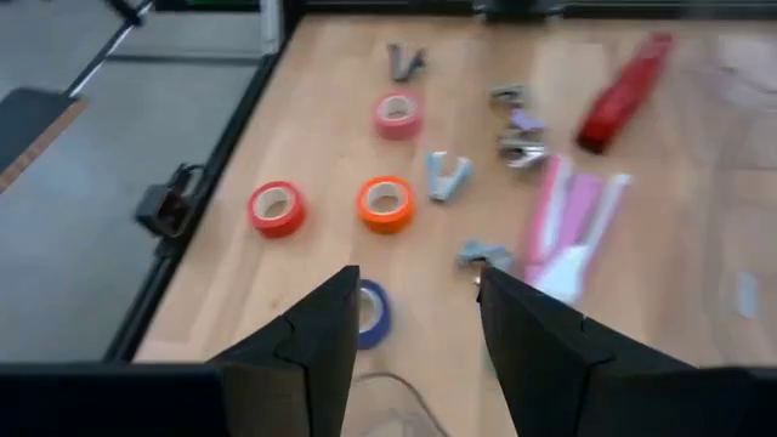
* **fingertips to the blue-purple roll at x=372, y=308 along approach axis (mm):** 227
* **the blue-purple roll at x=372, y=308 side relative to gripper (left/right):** left
